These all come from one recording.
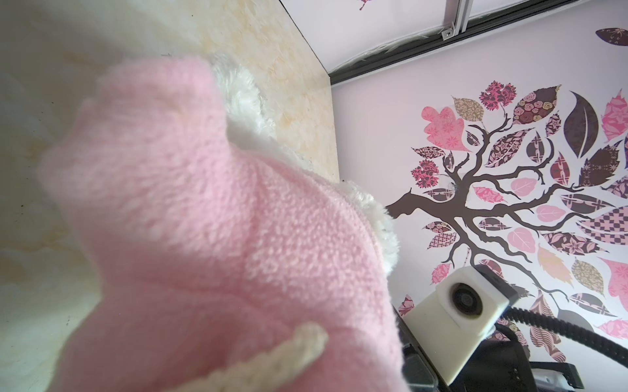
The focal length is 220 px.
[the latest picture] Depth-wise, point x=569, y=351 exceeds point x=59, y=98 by 38.7 cm.
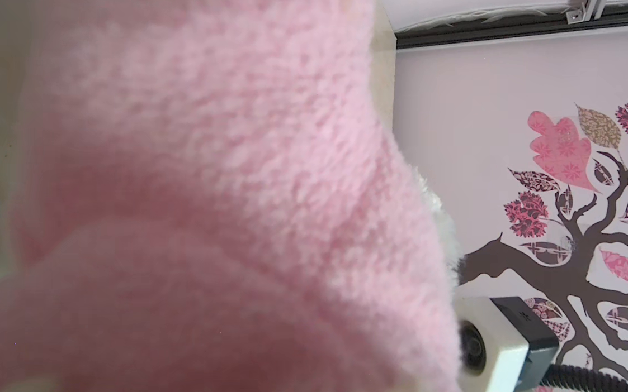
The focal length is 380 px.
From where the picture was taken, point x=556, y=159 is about 71.6 cm away.
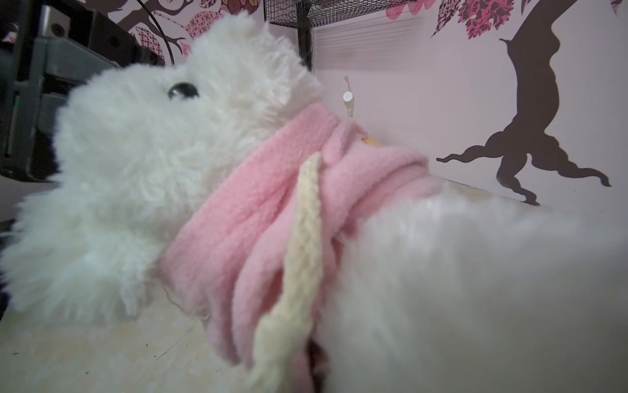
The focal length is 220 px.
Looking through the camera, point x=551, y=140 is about 39.0 cm away.
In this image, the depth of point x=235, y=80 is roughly 8.3 cm.
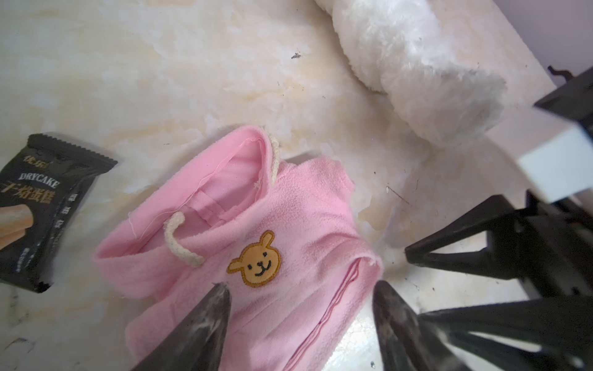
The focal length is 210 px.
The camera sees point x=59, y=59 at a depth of 17.1 cm.
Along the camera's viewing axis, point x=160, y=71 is 19.3 cm out.
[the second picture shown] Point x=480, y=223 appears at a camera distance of 76.2 cm.
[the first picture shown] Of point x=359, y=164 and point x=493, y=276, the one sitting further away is point x=359, y=164.
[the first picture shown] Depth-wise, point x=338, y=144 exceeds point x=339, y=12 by 22.1 cm.
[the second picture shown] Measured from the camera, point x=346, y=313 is 7.7 cm away.
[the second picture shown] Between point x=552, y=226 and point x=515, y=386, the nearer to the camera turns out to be point x=515, y=386.
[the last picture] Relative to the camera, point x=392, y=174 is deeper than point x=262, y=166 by 6.2 cm.
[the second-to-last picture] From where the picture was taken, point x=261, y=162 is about 7.7 cm away.
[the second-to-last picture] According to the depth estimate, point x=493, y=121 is 44.2 cm from the camera.
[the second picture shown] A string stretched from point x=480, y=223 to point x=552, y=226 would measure 13.4 cm.
